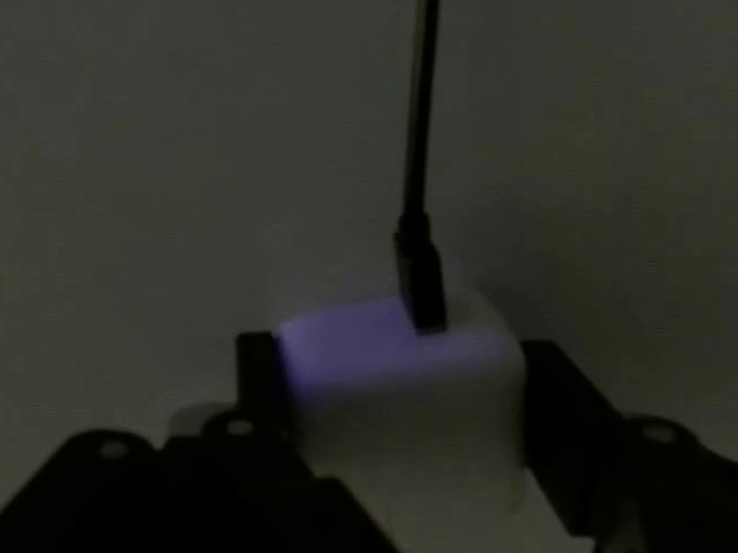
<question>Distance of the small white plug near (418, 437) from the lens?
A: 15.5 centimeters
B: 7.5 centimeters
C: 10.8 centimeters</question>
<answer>A</answer>
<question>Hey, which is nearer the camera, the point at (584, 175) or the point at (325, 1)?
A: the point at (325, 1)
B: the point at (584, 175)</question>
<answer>A</answer>
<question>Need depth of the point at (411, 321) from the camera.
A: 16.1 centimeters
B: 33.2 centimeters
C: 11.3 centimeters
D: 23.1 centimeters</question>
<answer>A</answer>
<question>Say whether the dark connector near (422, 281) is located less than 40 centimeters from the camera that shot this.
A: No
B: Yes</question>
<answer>B</answer>
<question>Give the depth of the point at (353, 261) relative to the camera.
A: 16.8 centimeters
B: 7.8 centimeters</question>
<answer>A</answer>
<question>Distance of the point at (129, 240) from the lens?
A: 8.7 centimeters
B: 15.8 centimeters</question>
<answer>B</answer>
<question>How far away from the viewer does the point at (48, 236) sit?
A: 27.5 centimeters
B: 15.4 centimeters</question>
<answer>B</answer>
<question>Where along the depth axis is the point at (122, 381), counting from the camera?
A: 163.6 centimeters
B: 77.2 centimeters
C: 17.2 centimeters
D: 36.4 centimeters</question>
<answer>C</answer>
